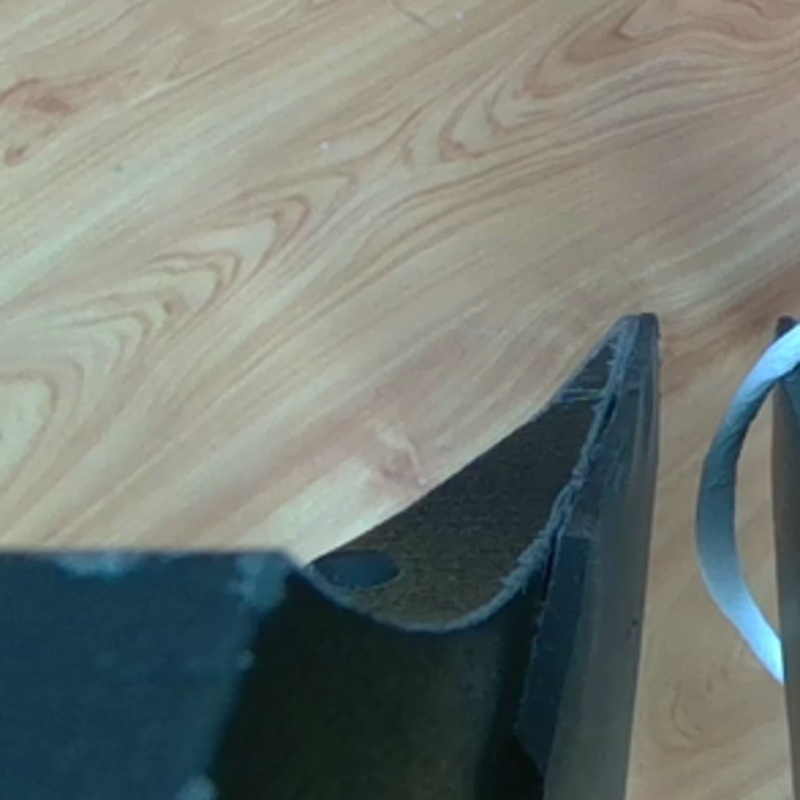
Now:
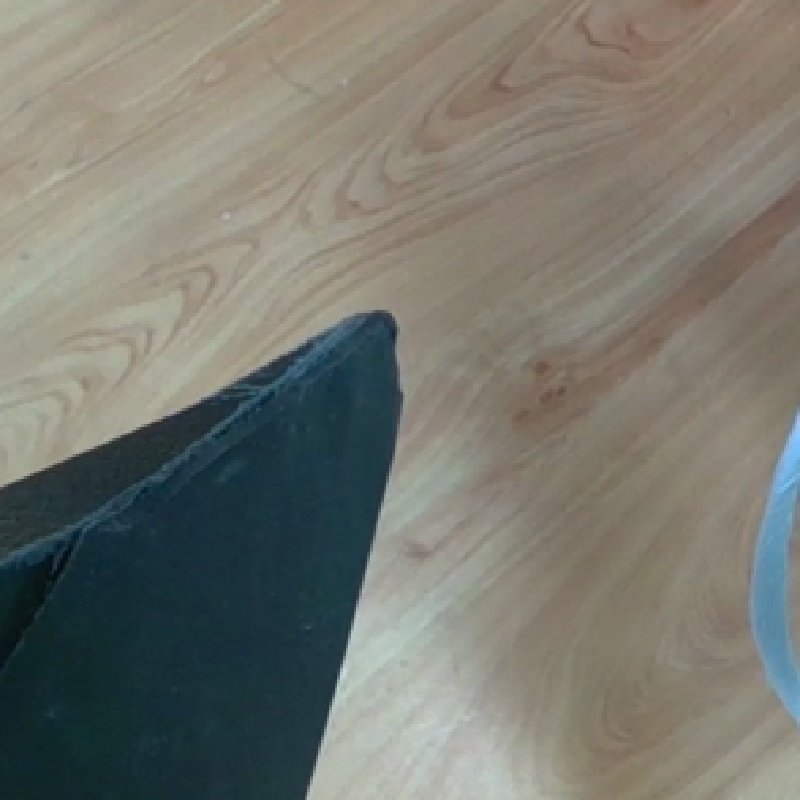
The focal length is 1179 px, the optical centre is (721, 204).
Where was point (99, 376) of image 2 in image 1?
[183, 301]
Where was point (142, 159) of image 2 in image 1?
[244, 78]
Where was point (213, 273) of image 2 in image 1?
[307, 204]
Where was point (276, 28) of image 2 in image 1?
out of view
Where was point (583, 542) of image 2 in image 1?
[667, 525]
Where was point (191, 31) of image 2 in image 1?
out of view
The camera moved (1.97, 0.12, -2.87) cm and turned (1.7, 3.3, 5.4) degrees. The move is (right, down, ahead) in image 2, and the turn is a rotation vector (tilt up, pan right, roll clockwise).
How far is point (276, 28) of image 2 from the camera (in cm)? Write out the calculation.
In image 1: out of view, so can't triangulate
Depth by eye ≈ 44.6 cm
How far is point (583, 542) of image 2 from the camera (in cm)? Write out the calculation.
In image 1: (667, 525)
Lens distortion: small
Corrected for the turn = (667, 525) rotated by (-1.7, -3.3, -5.4) degrees = (631, 571)
Parallax in x = 631 - 583 = 48 px
Pixels from centre = 631 - 721 = -90 px
Depth = (focal length · move right - pixels from centre · move ahead) / parallax = (1179 · 1.97 - (-90) · (-2.87)) / 48 = (2322.63 - 258.3) / 48 = 2064.33 / 48 = 43.0 cm
